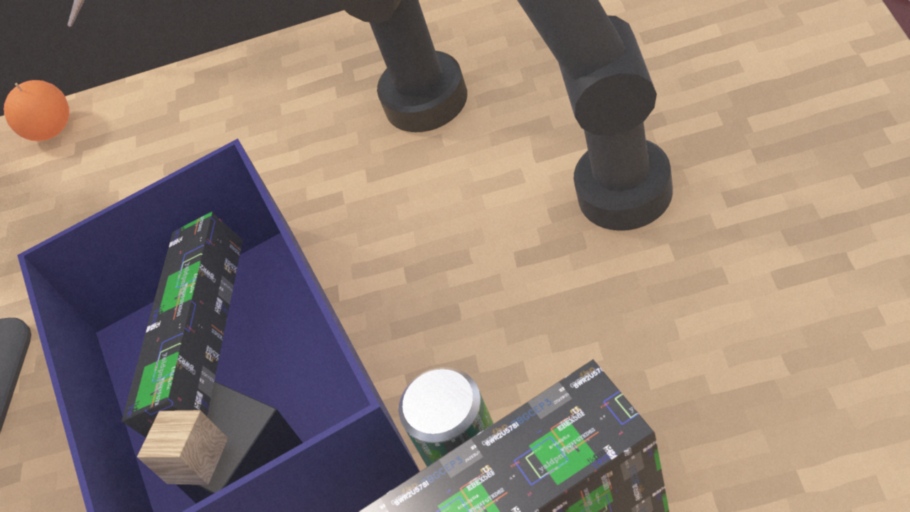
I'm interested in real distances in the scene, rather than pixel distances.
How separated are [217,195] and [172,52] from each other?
0.58 metres

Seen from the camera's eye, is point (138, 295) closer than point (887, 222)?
No

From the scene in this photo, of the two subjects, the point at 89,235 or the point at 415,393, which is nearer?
the point at 415,393

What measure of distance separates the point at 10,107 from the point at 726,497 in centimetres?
80.3

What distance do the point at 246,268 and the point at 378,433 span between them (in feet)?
0.96

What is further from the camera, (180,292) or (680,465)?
(180,292)

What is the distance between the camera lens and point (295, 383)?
848 millimetres

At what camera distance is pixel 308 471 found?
2.266ft

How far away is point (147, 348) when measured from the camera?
2.543 ft

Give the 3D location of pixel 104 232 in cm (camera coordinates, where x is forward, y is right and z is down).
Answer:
(86.1, -28.9, -2.0)

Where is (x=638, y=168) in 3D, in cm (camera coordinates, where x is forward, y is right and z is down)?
(83.1, 14.6, -6.9)

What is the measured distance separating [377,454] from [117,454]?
0.22 meters

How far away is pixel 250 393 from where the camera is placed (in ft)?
2.80

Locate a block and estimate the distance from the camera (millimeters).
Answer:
[183, 447], 692 millimeters

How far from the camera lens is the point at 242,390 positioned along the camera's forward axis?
857 millimetres

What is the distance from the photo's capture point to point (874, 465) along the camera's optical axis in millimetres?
701

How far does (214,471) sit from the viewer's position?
0.73m

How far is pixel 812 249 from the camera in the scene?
81.2 cm
